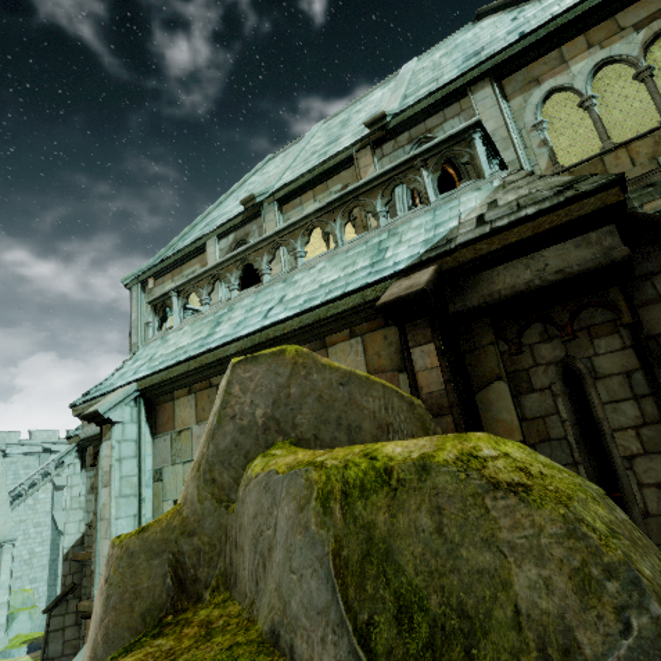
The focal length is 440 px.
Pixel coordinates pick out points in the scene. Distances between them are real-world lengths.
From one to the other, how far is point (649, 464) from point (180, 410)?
302 inches

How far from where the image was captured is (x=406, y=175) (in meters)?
7.79

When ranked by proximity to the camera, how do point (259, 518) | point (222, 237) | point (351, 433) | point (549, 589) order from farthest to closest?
point (222, 237), point (351, 433), point (259, 518), point (549, 589)

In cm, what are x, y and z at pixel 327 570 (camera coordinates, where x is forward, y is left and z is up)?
(234, 1, -122)

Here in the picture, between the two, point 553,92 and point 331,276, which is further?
point 553,92

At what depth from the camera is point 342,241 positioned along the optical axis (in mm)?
8470

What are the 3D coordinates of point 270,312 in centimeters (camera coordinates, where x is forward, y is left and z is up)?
(793, 106, 34)

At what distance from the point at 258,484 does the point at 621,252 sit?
4402mm

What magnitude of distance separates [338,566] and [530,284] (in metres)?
4.12

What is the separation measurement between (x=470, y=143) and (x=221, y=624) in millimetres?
7189

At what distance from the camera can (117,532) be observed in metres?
8.44

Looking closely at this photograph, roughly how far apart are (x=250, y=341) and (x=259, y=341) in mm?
236

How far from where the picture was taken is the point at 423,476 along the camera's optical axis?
255cm

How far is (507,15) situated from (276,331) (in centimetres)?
1207

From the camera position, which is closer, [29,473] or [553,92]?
[553,92]

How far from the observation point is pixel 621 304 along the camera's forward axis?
4.83 metres

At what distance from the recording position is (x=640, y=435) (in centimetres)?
461

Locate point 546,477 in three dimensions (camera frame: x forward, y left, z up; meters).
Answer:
(2.40, -1.16, -0.78)

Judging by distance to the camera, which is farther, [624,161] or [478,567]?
[624,161]

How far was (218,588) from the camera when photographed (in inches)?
145

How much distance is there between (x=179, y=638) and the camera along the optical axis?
10.2ft

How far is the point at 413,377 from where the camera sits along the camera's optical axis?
541cm

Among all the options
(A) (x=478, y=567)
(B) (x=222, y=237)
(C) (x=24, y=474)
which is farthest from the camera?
(C) (x=24, y=474)
